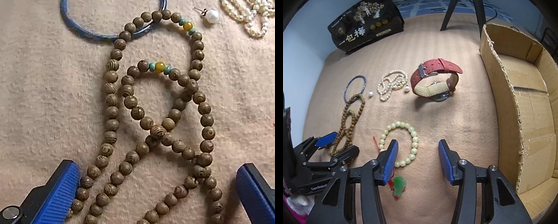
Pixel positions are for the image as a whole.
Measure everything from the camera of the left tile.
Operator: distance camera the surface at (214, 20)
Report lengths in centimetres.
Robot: Roughly 14.1 centimetres
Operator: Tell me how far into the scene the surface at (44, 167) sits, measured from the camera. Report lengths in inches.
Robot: Roughly 4.5 inches
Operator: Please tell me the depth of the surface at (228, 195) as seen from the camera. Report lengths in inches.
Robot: Roughly 4.5 inches
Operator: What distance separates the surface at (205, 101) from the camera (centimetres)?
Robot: Roughly 12.6 centimetres
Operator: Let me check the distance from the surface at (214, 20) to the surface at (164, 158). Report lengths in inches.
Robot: Roughly 3.6 inches
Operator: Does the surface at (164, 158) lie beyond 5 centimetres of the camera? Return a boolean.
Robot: True
